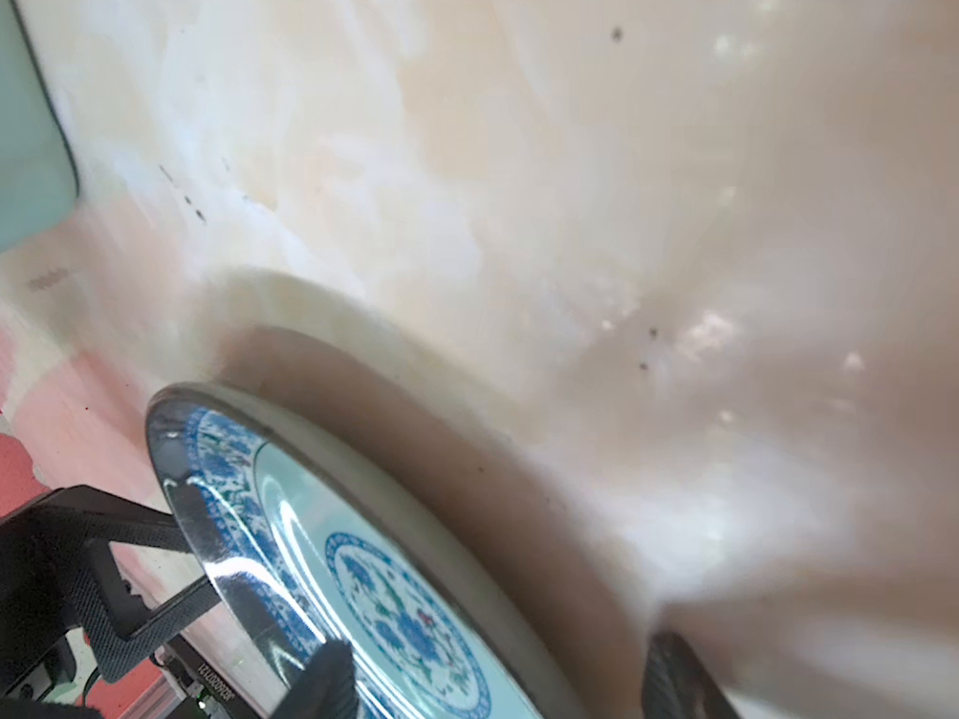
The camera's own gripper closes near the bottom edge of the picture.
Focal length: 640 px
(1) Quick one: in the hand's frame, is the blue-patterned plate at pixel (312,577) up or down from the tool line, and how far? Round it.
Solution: Down: 5 centimetres.
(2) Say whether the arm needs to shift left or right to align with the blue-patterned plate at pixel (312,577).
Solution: Left.
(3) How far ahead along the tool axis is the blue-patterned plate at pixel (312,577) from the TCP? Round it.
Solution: ~7 centimetres.
